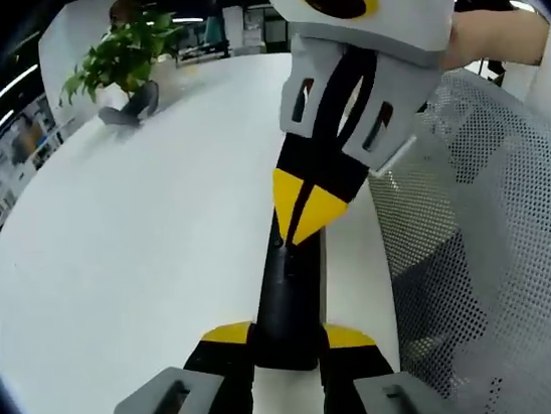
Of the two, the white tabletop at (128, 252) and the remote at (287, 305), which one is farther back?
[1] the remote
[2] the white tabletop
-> [2] the white tabletop
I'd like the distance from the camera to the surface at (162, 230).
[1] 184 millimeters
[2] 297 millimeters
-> [1] 184 millimeters
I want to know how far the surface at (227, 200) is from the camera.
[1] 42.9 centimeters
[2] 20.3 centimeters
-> [2] 20.3 centimeters
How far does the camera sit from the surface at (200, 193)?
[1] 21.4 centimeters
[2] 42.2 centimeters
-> [1] 21.4 centimeters
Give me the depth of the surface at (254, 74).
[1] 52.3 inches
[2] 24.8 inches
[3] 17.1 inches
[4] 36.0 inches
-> [2] 24.8 inches
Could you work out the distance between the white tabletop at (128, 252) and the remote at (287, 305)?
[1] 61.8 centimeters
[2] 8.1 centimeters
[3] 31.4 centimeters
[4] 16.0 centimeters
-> [4] 16.0 centimeters
